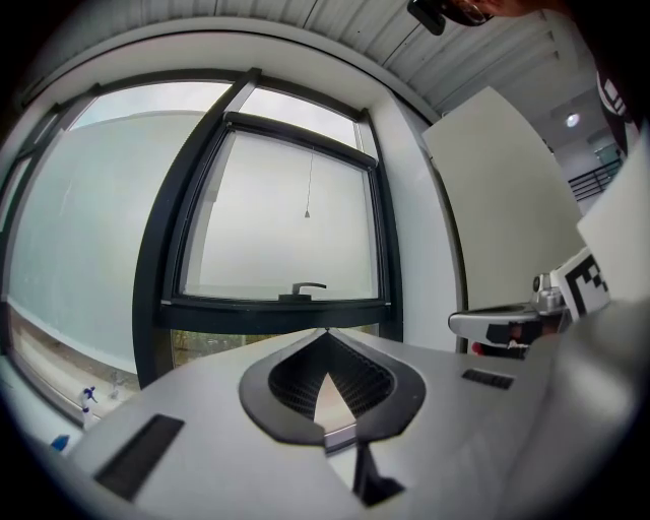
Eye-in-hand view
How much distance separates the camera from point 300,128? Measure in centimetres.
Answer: approx. 60.8 cm
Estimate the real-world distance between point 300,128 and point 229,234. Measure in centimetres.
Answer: approx. 59.9 cm
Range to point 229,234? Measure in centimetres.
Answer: approx. 49.4 cm
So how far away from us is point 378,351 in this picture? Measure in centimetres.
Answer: approx. 7.0 cm
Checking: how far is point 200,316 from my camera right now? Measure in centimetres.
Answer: approx. 37.1 cm
